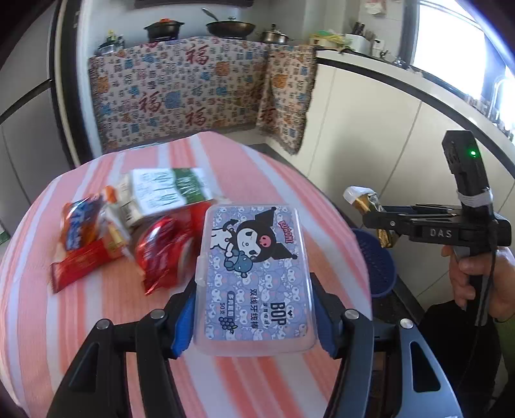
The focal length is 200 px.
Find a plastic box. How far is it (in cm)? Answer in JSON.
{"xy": [254, 294], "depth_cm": 9.7}
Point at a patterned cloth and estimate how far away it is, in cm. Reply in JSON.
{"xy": [292, 66], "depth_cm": 76.7}
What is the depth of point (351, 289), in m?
0.21
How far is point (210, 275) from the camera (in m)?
0.10
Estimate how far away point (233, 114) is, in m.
1.03
